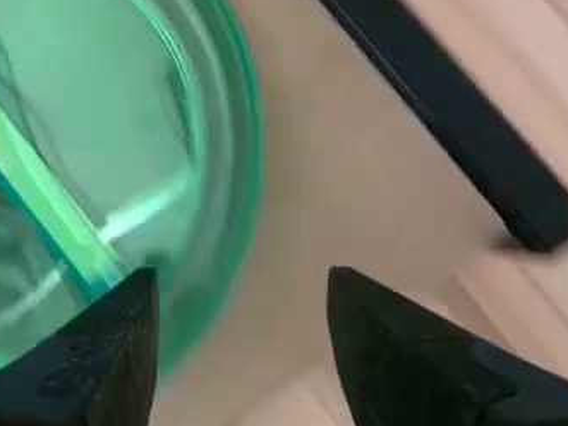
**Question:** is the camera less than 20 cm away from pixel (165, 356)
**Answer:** Yes.

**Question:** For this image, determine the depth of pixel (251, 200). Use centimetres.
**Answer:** Approx. 14.2 cm.

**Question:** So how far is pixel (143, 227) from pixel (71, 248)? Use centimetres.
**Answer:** Approx. 2.1 cm.

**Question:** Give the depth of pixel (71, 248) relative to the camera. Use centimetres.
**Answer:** Approx. 14.9 cm.

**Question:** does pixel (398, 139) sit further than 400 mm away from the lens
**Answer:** No.

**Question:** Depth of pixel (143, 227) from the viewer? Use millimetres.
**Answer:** Approx. 149 mm.

